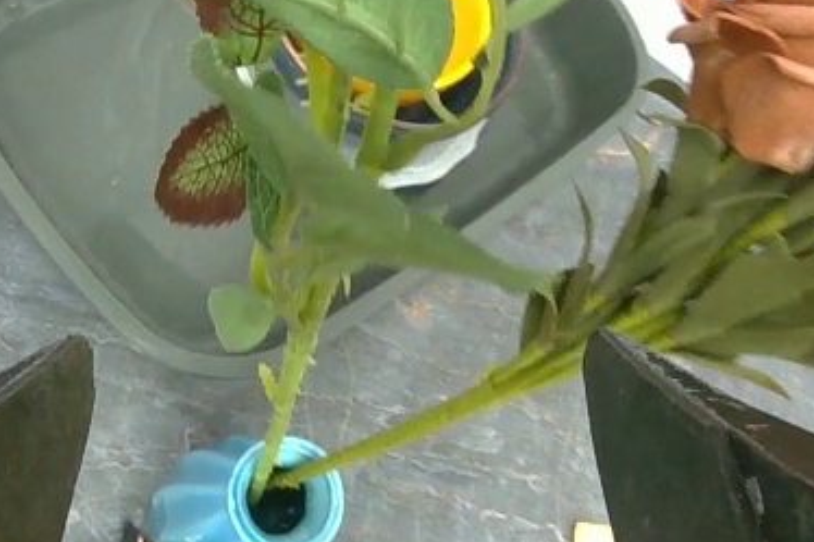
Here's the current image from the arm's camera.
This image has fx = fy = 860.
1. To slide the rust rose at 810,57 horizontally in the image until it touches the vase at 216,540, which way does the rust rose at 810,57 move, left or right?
left
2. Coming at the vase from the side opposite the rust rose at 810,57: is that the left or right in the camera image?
left
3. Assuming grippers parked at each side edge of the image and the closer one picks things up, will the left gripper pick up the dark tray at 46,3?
yes
